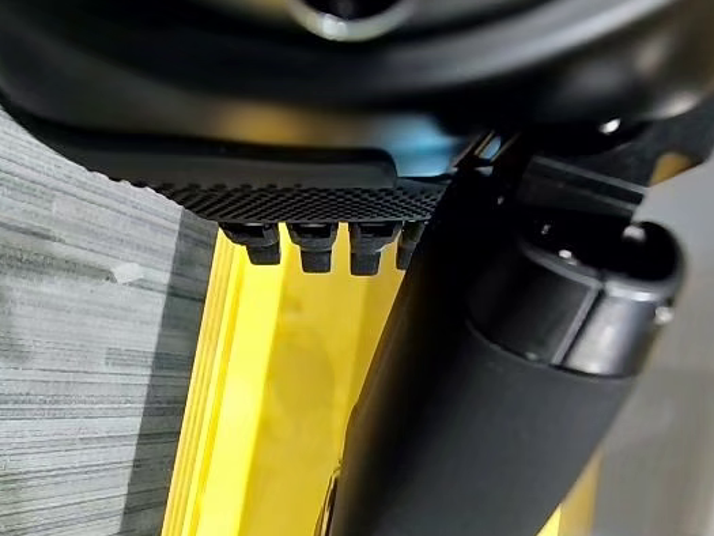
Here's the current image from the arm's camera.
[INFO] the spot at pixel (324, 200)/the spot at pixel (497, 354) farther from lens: spot at pixel (324, 200)
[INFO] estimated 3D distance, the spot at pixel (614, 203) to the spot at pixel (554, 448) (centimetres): 3.6
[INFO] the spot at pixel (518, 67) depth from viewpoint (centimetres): 4.8
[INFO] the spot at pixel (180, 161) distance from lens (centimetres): 6.5
